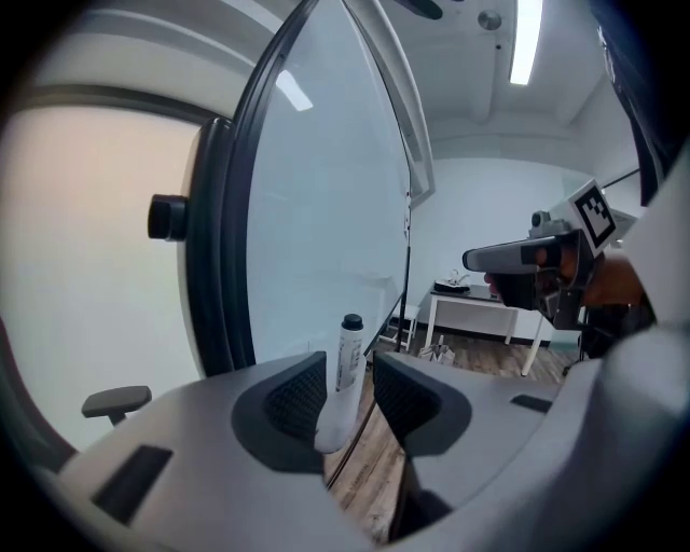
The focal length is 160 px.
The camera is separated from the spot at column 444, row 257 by 201.6 cm.
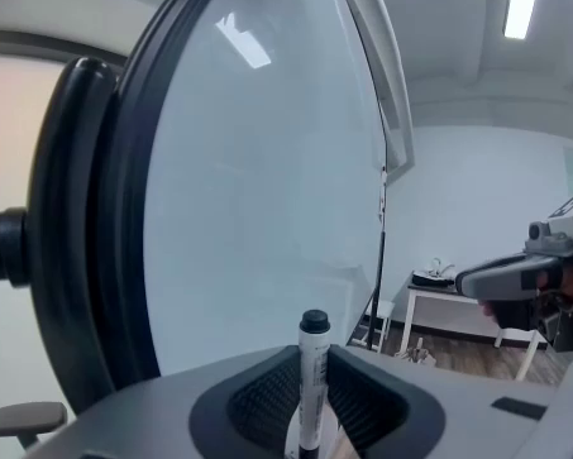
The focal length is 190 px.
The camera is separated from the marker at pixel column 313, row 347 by 9.0 cm.
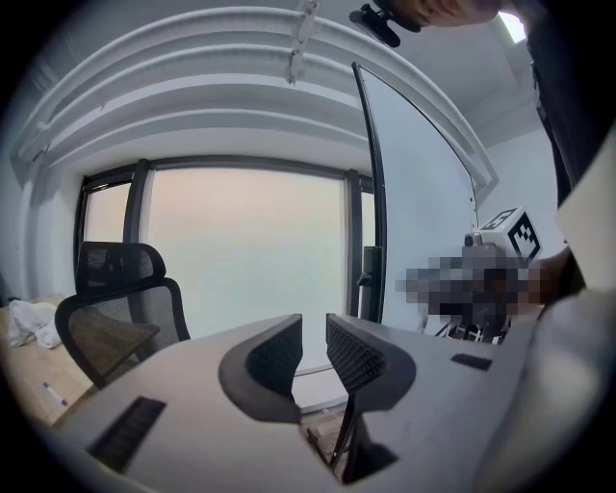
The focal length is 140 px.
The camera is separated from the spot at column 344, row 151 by 86.8 cm.
